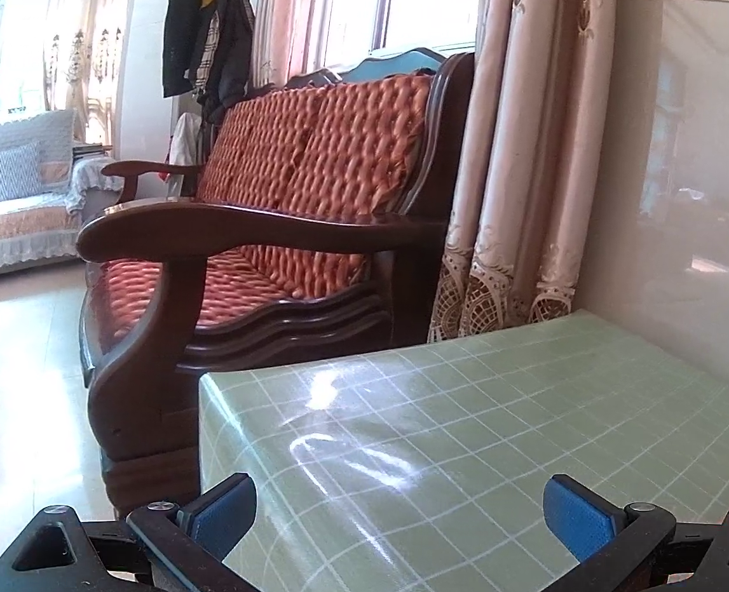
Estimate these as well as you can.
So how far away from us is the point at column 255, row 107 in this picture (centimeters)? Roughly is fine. 161
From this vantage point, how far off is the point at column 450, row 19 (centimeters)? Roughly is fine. 107
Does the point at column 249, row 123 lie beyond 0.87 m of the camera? yep
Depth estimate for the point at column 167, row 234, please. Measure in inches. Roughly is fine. 22
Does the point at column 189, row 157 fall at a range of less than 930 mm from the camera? nope
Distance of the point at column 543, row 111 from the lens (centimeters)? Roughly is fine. 62
